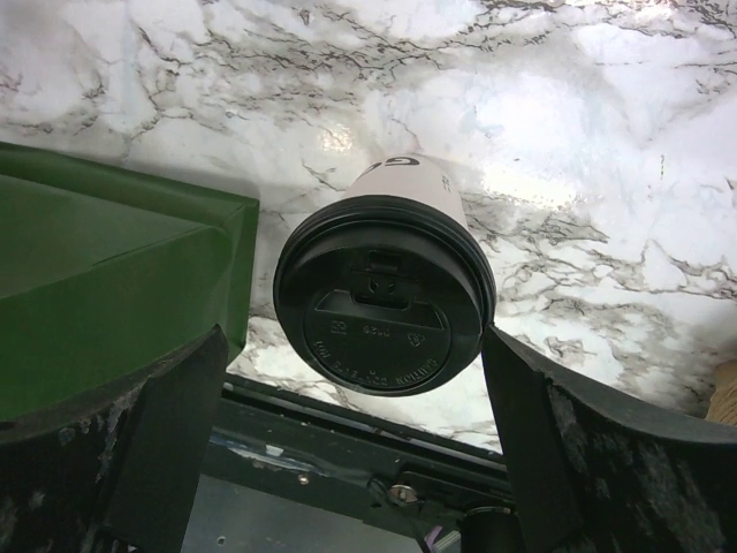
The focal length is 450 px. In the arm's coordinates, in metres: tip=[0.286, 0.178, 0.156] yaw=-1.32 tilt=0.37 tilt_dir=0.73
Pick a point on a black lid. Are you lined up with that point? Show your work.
Black lid: at (385, 282)
Where the gripper would land: (366, 298)
Error right in the picture ≈ 0.008 m
Error up in the picture ≈ 0.009 m
Picture right, in the arm's axes = (cos(yaw), sin(yaw)) = (cos(-1.32), sin(-1.32)) = (0.248, -0.969)
Picture up, in the arm's axes = (-sin(yaw), cos(yaw)) = (0.969, 0.248)
Move = error right × picture right + error up × picture up = 0.008 × (0.248, -0.969) + 0.009 × (0.969, 0.248) = (0.011, -0.006) m
Goal = tip + move = (0.286, 0.178) + (0.011, -0.006) = (0.297, 0.172) m
Length of the move = √(0.011² + (-0.006)²) = 0.013 m
Lined up (within 0.02 m)? 0.013 < 0.02, so yes
